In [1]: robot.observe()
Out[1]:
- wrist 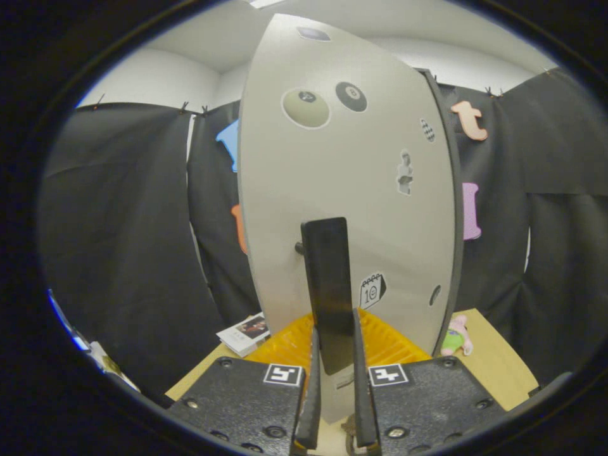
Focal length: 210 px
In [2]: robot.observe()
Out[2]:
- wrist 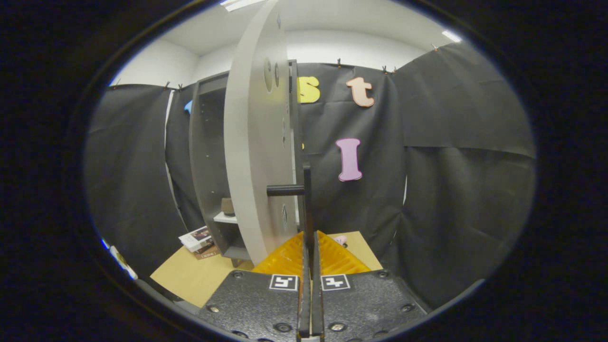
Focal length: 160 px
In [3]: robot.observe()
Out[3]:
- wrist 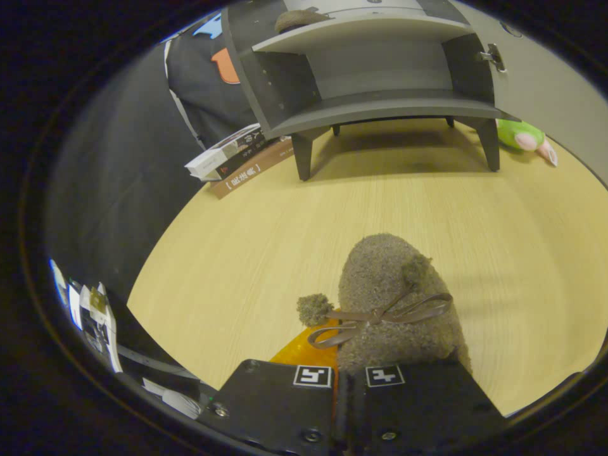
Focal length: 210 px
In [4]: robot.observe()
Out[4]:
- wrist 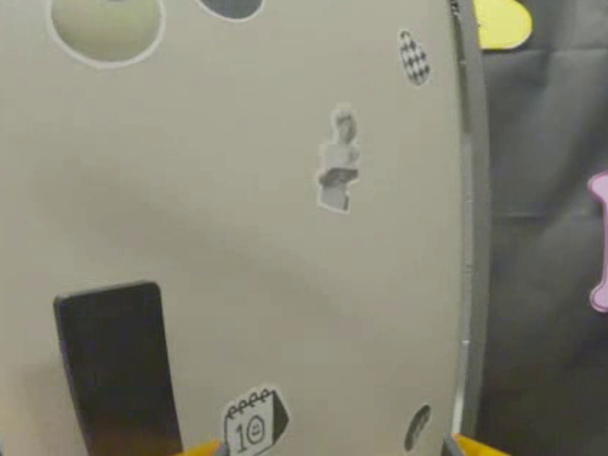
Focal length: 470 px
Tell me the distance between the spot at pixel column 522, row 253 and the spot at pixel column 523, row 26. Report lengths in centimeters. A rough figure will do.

about 58 cm

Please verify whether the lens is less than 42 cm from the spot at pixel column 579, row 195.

no

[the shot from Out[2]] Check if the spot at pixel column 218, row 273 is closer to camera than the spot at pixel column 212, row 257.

yes

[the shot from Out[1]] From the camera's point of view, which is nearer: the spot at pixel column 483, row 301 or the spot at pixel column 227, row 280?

the spot at pixel column 483, row 301

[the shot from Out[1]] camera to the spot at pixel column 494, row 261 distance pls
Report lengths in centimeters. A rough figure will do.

about 60 cm

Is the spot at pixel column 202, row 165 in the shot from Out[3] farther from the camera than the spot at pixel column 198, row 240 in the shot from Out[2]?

no

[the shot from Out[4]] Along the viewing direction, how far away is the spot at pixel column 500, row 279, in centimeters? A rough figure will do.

about 92 cm

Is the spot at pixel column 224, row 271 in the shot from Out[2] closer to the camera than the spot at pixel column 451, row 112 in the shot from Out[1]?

yes

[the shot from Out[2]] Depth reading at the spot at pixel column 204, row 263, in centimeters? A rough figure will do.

about 20 cm

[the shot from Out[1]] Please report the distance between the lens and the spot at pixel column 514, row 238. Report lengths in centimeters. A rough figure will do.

about 55 cm

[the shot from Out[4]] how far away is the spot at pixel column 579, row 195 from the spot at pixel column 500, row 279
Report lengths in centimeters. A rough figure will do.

about 27 cm

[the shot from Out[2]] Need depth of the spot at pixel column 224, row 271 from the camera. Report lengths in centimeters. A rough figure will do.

about 19 cm

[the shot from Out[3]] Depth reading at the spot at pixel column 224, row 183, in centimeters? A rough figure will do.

about 19 cm

